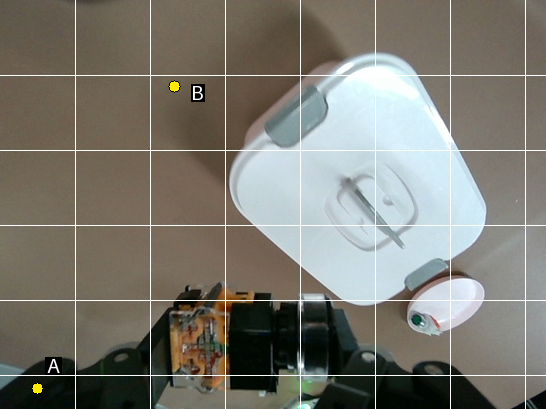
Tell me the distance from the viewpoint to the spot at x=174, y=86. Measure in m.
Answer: roughly 0.443 metres
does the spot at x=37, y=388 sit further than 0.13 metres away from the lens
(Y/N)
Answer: N
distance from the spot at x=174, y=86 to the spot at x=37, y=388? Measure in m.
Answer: roughly 0.416 metres
